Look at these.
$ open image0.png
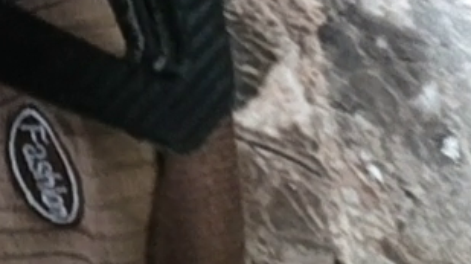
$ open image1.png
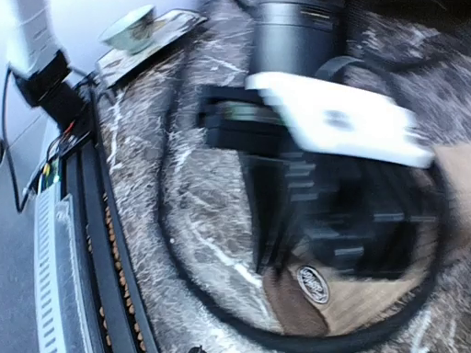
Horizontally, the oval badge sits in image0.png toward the left.
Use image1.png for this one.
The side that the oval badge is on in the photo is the right.
